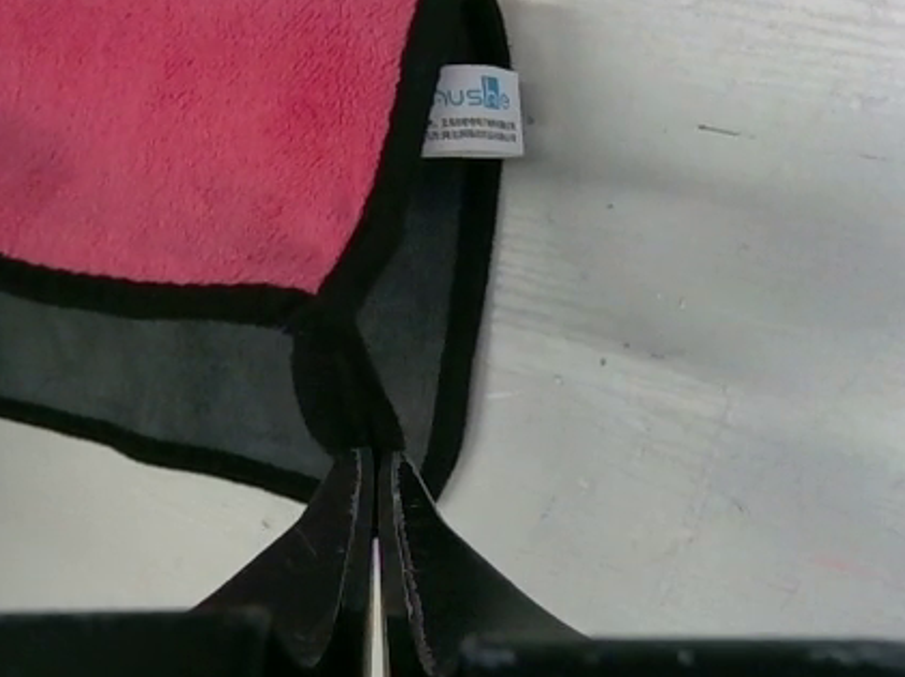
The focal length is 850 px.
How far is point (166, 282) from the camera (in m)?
0.198
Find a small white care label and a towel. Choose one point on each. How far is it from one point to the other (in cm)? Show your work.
Small white care label: pixel (476, 114), depth ≈ 19.5 cm
Towel: pixel (125, 183), depth ≈ 20.9 cm
Difference in the image plane ≈ 8.6 cm
Depth difference = 20.9 − 19.5 = 1.4 cm
Distance = √(difference in the image plane² + depth difference²) = √(8.6² + 1.4²) = 8.7 cm
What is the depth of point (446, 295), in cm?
24.5
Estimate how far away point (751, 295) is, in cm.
21.1
